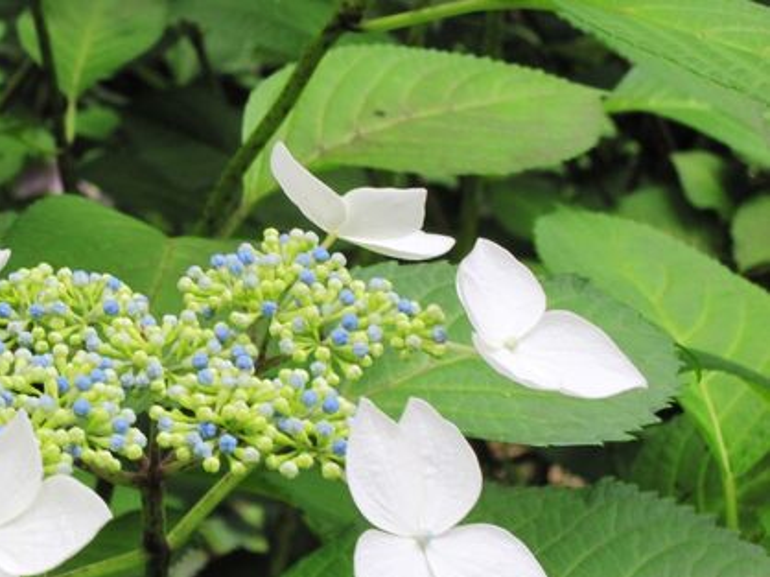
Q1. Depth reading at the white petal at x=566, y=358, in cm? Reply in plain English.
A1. The white petal at x=566, y=358 lies at roughly 28.6 centimeters from the camera.

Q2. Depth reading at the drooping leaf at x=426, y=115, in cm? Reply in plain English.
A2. The drooping leaf at x=426, y=115 appears at a camera distance of 40.4 centimeters.

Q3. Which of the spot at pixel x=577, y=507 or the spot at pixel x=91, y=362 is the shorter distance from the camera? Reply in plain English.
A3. Looking at the spot at pixel x=577, y=507 and the spot at pixel x=91, y=362, the camera sits closer to the spot at pixel x=91, y=362.

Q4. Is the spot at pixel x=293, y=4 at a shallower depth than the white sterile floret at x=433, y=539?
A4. no

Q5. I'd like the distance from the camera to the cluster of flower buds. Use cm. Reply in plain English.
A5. Along the camera's viewing axis, the cluster of flower buds is 28.2 centimeters out.

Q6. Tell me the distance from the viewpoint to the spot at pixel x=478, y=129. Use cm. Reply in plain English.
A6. In camera coordinates, the spot at pixel x=478, y=129 has a depth of 39.7 centimeters.

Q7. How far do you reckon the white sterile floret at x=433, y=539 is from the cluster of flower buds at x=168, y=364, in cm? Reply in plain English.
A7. The vector from the white sterile floret at x=433, y=539 to the cluster of flower buds at x=168, y=364 has a length of 4.4 centimeters.

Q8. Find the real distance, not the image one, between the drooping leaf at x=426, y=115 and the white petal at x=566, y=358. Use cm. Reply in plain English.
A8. The distance separating the drooping leaf at x=426, y=115 and the white petal at x=566, y=358 is roughly 12.7 centimeters.

